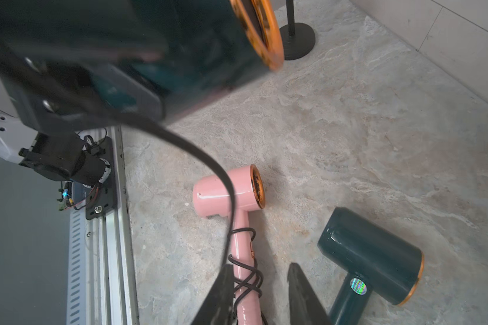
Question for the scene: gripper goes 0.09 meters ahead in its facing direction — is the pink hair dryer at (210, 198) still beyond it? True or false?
true
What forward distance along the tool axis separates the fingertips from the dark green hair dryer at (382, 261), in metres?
around 0.107 meters
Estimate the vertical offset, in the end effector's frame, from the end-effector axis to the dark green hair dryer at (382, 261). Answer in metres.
down: 0.128 meters
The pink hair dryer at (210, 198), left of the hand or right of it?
left
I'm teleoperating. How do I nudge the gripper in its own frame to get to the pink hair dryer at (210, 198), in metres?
left: 0.084 meters, down: 0.114 meters, forward: 0.206 meters
